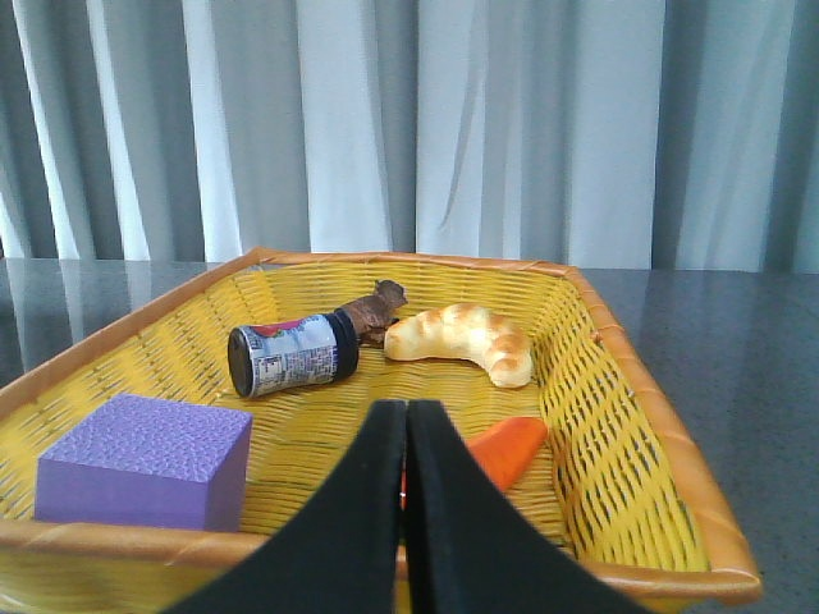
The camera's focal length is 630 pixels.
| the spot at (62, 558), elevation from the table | 7 cm |
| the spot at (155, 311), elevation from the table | 7 cm |
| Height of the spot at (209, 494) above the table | 6 cm |
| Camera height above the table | 20 cm |
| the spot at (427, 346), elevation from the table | 2 cm |
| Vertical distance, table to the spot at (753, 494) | 0 cm |
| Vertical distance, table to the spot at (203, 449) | 7 cm |
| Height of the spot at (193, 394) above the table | 2 cm |
